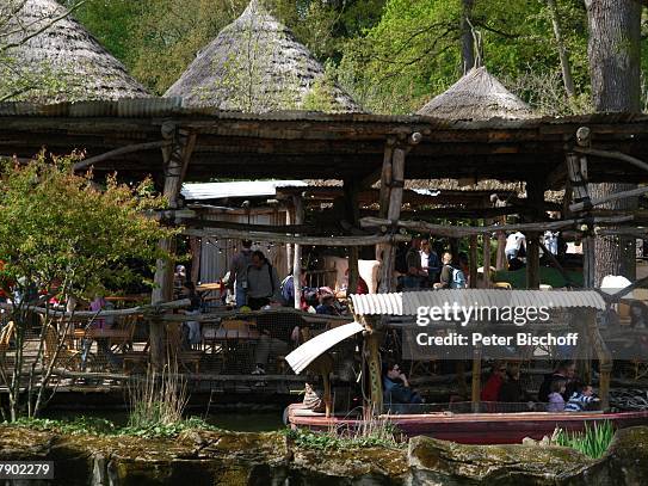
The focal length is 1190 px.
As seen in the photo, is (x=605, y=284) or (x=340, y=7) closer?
(x=605, y=284)

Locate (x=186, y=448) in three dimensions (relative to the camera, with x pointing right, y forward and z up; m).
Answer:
(-1.18, 10.21, -1.76)

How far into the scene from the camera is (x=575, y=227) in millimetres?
16947

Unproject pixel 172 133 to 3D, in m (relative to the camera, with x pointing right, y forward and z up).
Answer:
(-2.00, 15.70, 1.45)

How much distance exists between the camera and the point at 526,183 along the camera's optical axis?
20.4 m

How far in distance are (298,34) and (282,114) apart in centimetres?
2352

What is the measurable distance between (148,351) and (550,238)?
510 inches

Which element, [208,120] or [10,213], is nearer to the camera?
[10,213]

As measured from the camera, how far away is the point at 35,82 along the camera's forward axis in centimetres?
1971

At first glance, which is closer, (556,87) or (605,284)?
(605,284)

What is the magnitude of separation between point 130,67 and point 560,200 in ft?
70.9

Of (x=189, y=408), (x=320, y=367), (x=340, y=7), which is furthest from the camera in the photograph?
(x=340, y=7)

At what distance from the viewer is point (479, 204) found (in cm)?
2306

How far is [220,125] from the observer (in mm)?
15711

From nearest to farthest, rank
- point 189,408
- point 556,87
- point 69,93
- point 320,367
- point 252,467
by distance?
point 252,467, point 320,367, point 189,408, point 69,93, point 556,87

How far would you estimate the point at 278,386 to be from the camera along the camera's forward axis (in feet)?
55.0

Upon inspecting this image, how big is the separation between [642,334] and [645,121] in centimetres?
302

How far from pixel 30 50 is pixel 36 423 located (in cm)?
1531

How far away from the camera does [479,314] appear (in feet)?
47.0

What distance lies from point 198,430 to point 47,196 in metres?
3.01

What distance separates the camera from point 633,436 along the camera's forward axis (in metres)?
9.87

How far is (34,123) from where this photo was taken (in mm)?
15040

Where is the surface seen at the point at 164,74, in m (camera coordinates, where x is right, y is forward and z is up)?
(-5.10, 37.93, 5.37)
